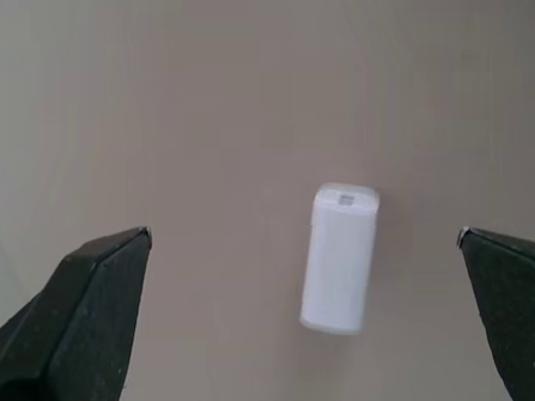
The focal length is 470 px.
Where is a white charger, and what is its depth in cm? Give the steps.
Location: (341, 259)
Edge pixels: (308, 254), (371, 263)
Span in pixels = √((371 − 308)² + (263 − 254)²) = 64 px
Real span ≈ 2.1 cm
Distance from the camera = focal length × real span / span in pixels = 470 × 2.1 / 64 = 15.4 cm
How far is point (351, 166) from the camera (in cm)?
18.6
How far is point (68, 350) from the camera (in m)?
0.062
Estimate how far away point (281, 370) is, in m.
0.210
